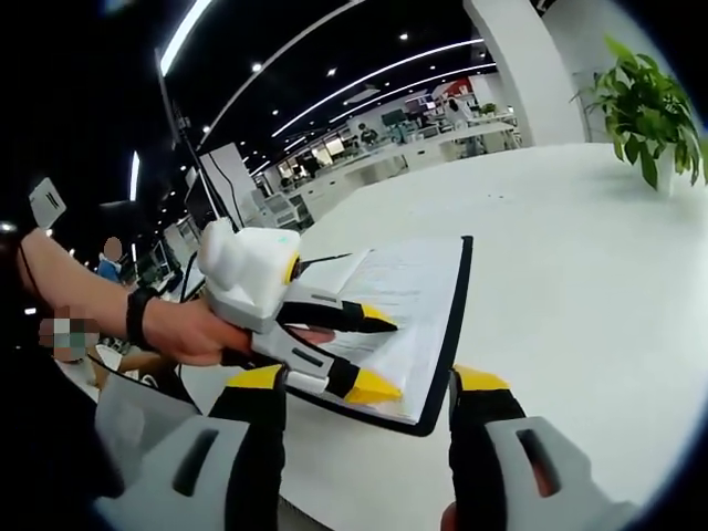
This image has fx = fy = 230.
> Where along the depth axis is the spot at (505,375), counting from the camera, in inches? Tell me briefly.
Measured from the camera, the spot at (505,375) is 6 in away.
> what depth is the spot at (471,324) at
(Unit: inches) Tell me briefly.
The camera is separated from the spot at (471,324) by 9 in.
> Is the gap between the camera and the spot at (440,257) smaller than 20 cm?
No
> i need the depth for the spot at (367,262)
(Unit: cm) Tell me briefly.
Measured from the camera, the spot at (367,262) is 43 cm away.
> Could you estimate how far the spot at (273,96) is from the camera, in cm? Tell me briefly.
Measured from the camera, the spot at (273,96) is 335 cm away.
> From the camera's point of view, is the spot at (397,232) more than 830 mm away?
No
